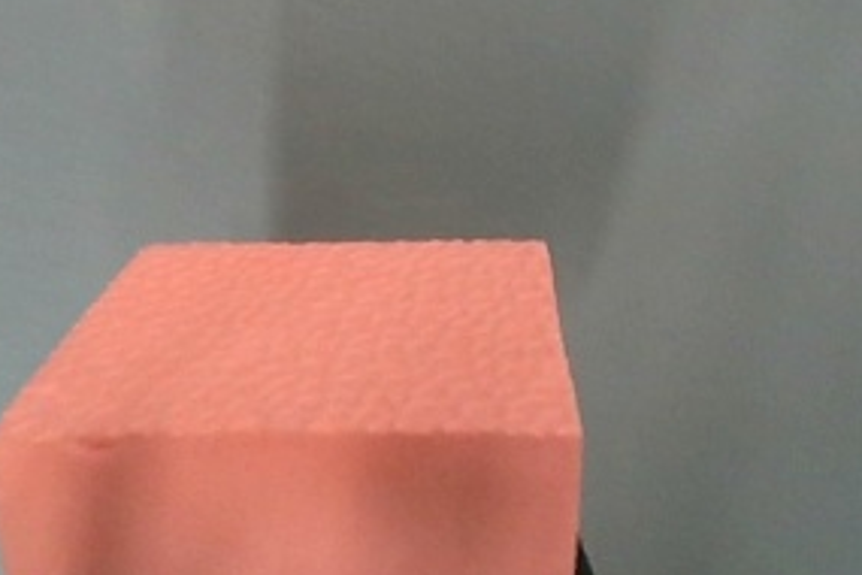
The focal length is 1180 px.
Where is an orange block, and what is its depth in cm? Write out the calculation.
Position in the image: (285, 473)
Opposite edges: (1, 550), (573, 550)
Size in pixels = 573 − 1 = 572 px
Physical size ≈ 5.7 cm
Distance = focal length × physical size ÷ size in pixels = 1180 × 5.7 ÷ 572 = 11.8 cm
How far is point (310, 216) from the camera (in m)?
0.228
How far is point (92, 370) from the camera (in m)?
0.128
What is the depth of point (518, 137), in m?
0.227
